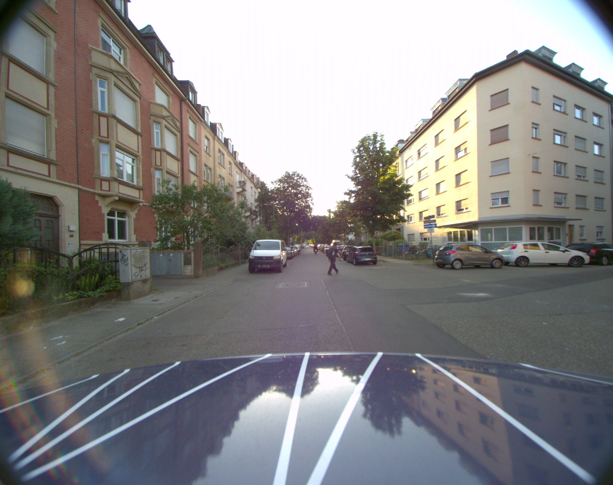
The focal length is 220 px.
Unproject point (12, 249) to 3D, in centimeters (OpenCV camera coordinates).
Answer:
(-538, 9, 392)

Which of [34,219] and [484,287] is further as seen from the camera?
[484,287]

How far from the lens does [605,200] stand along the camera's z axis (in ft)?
73.8

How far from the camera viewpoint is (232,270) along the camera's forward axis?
1470 cm

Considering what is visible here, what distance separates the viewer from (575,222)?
20.3m

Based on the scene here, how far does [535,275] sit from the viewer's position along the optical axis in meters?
10.2

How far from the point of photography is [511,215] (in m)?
18.0

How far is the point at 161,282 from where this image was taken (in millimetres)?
9715

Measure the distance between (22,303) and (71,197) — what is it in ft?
29.6

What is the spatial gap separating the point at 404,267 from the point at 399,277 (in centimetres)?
476

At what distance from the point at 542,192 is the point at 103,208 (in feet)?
105

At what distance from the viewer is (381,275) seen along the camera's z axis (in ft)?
37.5

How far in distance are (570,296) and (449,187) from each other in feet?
66.0

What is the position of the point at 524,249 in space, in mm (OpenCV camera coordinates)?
(12953, 285, 12834)

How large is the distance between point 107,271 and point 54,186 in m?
7.79

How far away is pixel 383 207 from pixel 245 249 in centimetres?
1323

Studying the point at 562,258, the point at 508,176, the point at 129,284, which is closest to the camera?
the point at 129,284

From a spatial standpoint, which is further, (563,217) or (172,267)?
(563,217)

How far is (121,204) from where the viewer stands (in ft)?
43.5

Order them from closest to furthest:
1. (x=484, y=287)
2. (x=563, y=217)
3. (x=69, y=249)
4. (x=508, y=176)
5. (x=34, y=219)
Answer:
(x=34, y=219), (x=484, y=287), (x=69, y=249), (x=508, y=176), (x=563, y=217)

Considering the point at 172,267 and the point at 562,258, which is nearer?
the point at 172,267

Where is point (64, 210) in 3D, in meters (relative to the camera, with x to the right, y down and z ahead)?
(-11.31, -1.61, 10.03)

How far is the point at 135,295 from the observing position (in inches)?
246
